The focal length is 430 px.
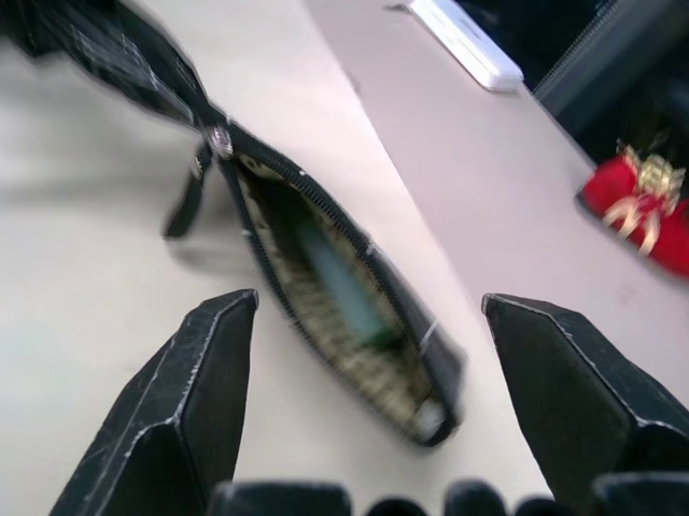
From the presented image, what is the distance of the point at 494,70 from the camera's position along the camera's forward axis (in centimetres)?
58.8

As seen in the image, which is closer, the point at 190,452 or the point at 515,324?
the point at 190,452

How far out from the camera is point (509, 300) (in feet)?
0.315

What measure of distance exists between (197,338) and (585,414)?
0.209 feet

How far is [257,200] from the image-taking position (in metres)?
0.189

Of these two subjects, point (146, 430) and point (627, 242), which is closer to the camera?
point (146, 430)

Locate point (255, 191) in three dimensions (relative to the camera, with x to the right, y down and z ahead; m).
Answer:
(-0.037, -0.029, 0.189)

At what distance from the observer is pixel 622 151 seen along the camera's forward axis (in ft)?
1.577

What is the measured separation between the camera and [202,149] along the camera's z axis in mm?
181

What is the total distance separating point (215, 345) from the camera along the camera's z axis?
72 millimetres

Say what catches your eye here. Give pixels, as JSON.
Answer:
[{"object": "pale-green highlighter", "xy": [338, 286]}]

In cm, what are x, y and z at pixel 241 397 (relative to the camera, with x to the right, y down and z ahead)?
(-1.9, 2.7, 8.3)

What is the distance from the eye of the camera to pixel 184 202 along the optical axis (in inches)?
7.81

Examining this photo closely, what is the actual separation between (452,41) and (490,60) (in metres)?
0.068

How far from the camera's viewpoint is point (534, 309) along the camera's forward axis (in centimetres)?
8.4

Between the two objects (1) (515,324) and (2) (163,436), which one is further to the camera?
(1) (515,324)

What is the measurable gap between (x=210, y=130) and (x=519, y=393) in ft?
0.476

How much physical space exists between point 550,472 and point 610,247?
1.488 ft
